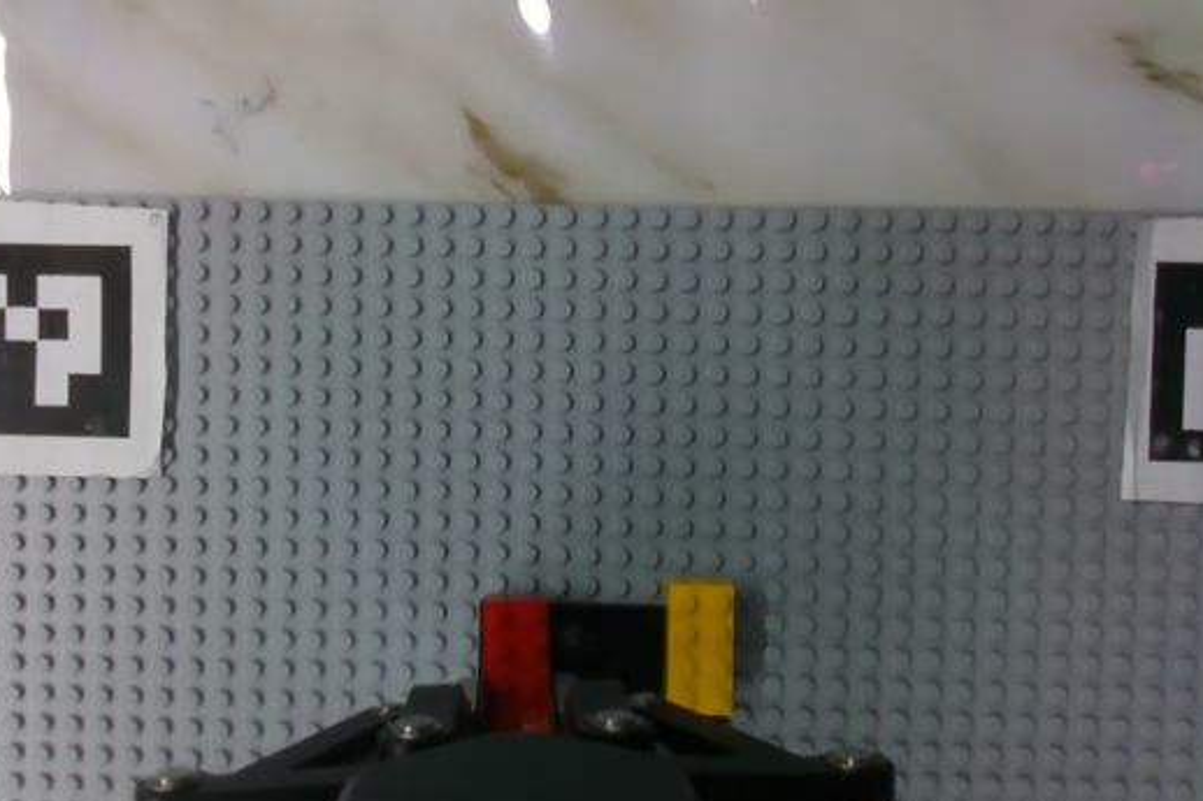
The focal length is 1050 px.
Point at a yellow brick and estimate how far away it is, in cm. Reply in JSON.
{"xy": [700, 600], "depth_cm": 25.8}
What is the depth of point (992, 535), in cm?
26.8
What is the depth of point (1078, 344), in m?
0.27
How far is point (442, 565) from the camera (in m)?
0.28
